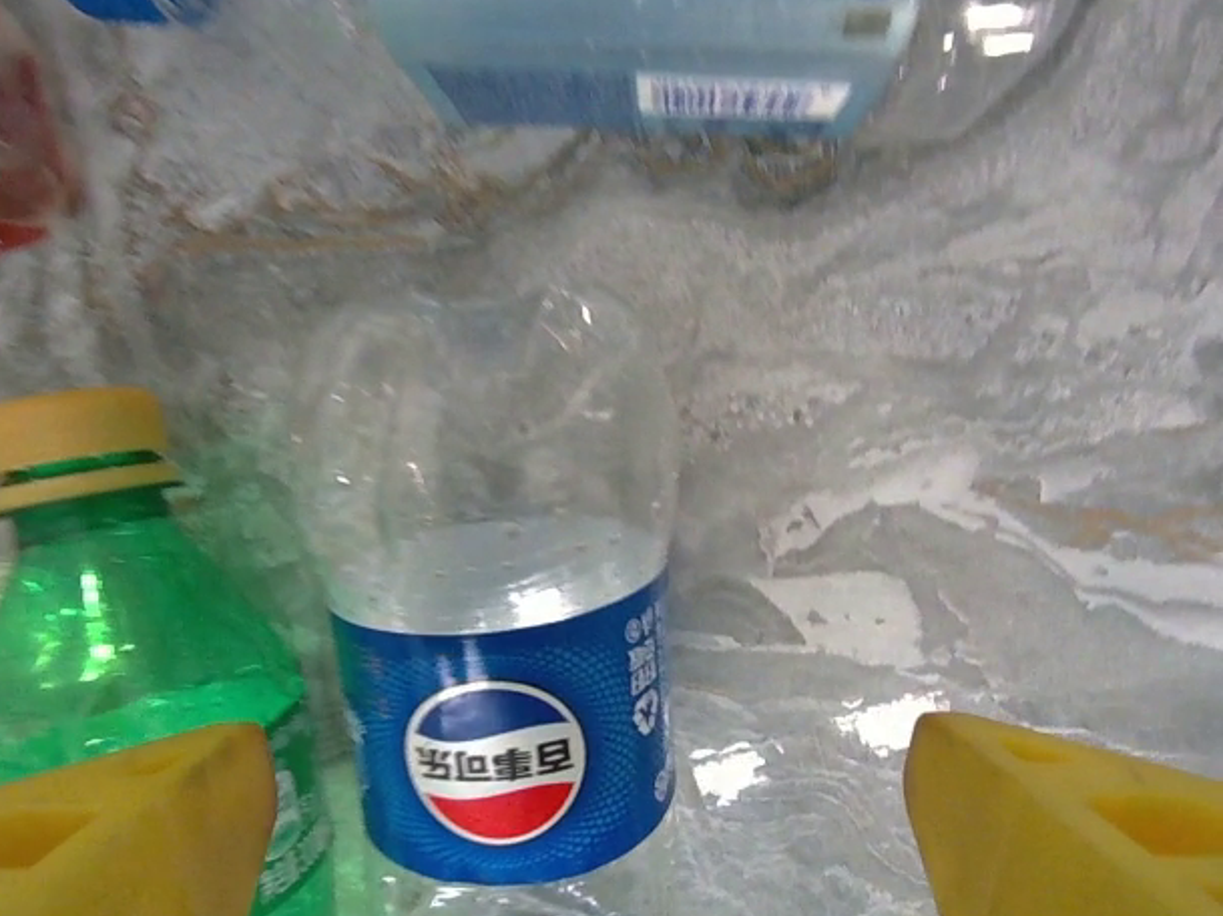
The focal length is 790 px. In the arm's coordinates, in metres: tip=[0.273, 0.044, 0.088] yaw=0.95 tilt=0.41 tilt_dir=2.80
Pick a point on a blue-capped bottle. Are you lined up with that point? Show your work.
Blue-capped bottle: pixel (561, 515)
Spot straight below the gripper: (608, 695)
Gap right in the picture ≈ -0.007 m
Gap up in the picture ≈ 0.026 m
Picture right, in the arm's axes = (cos(yaw), sin(yaw)) = (cos(0.95), sin(0.95)) = (0.582, 0.813)
Picture up, in the arm's axes = (-sin(yaw), cos(yaw)) = (-0.813, 0.582)
Move = gap right * picture right + gap up * picture up = -0.007 * (0.582, 0.813) + 0.026 * (-0.813, 0.582) = (-0.025, 0.009) m
Goal = tip + move = (0.273, 0.044) + (-0.025, 0.009) = (0.248, 0.053) m
Distance to move = sqrt((-0.025)^2 + 0.009^2) = 0.027 m
Lined up (within 0.02 m)? 0.027 >= 0.02, so no
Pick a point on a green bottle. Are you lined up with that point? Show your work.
Green bottle: pixel (119, 641)
Spot straight below the gripper: (608, 695)
Gap right in the picture ≈ -0.083 m
Gap up in the picture ≈ 0.006 m
Picture right, in the arm's axes = (cos(yaw), sin(yaw)) = (cos(0.95), sin(0.95)) = (0.582, 0.813)
Picture up, in the arm's axes = (-sin(yaw), cos(yaw)) = (-0.813, 0.582)
Move = gap right * picture right + gap up * picture up = -0.083 * (0.582, 0.813) + 0.006 * (-0.813, 0.582) = (-0.053, -0.064) m
Goal = tip + move = (0.273, 0.044) + (-0.053, -0.064) = (0.220, -0.020) m
Distance to move = sqrt((-0.053)^2 + (-0.064)^2) = 0.083 m
Lined up (within 0.02 m)? 0.083 >= 0.02, so no
